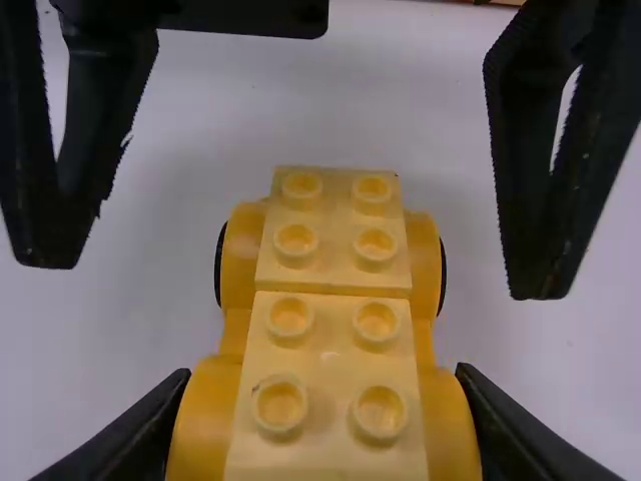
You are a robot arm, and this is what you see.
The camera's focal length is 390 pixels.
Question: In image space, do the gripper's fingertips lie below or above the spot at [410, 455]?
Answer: Above.

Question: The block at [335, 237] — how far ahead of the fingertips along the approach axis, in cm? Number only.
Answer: 0.8

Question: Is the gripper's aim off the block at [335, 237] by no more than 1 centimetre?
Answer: No.

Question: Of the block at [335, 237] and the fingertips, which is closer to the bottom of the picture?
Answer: The fingertips.

